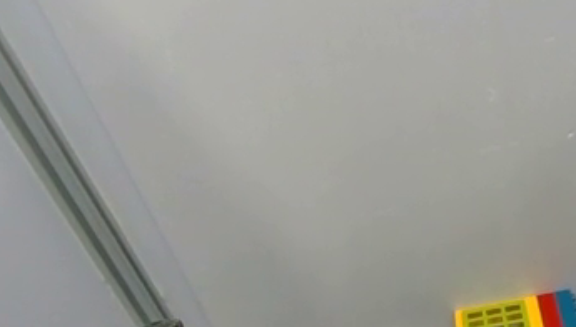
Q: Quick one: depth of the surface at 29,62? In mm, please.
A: It's roughly 717 mm from the lens.
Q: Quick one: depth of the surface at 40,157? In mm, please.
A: It's roughly 736 mm from the lens.
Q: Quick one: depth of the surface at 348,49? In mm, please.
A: It's roughly 669 mm from the lens.
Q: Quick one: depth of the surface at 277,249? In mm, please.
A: It's roughly 798 mm from the lens.
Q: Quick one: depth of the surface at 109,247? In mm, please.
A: It's roughly 793 mm from the lens.
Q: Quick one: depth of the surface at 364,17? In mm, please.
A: It's roughly 653 mm from the lens.
